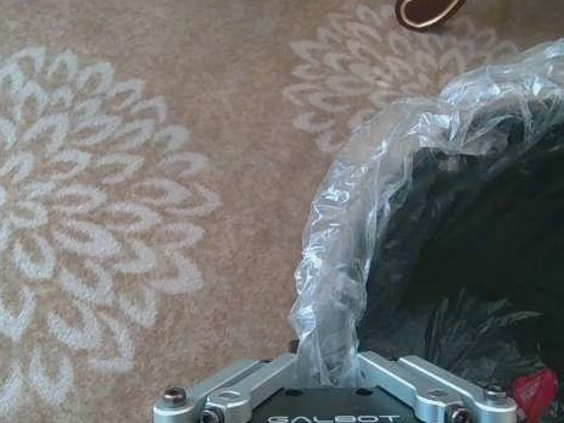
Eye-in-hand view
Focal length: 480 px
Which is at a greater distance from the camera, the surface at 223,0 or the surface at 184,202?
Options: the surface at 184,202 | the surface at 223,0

the surface at 223,0

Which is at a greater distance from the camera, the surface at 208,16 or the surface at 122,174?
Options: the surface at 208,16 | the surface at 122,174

the surface at 208,16

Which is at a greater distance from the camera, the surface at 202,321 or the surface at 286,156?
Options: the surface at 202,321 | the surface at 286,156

the surface at 286,156

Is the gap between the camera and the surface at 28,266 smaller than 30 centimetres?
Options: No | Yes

No

